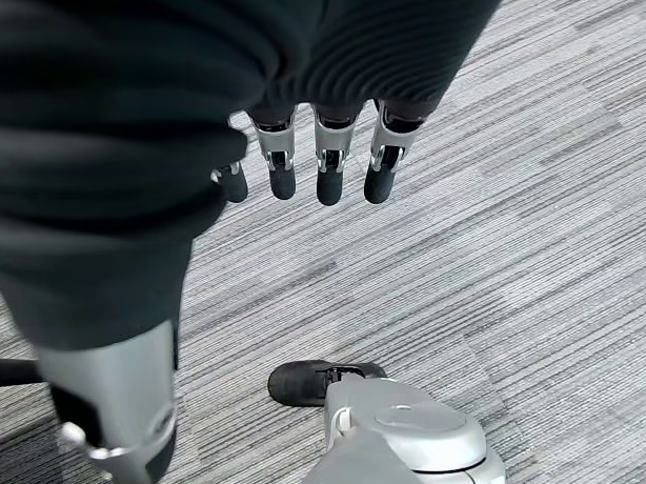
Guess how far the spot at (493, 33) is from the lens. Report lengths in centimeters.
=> 73.4
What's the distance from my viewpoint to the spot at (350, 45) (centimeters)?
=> 7.7
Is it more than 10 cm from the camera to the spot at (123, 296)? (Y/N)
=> N
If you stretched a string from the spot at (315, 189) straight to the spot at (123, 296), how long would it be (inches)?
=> 22.4
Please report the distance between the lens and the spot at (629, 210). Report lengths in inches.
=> 22.7
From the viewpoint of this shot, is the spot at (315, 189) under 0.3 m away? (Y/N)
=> N
